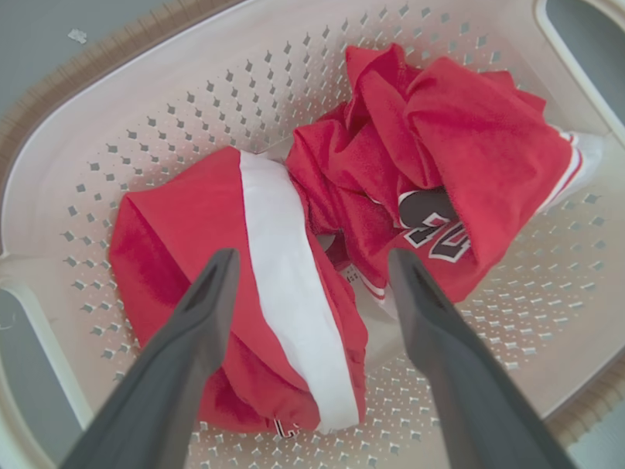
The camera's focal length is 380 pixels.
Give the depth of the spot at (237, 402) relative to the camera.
210 millimeters

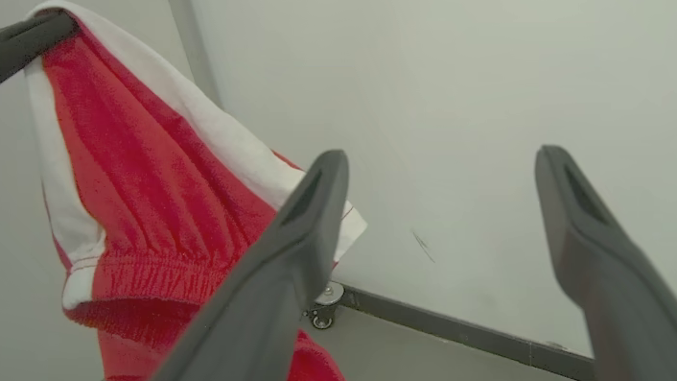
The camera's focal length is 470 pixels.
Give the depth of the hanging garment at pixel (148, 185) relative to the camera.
224 millimeters

